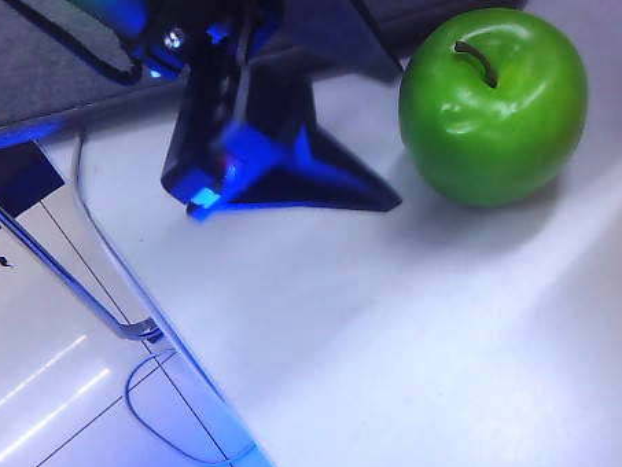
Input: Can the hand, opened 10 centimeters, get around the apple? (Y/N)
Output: Y
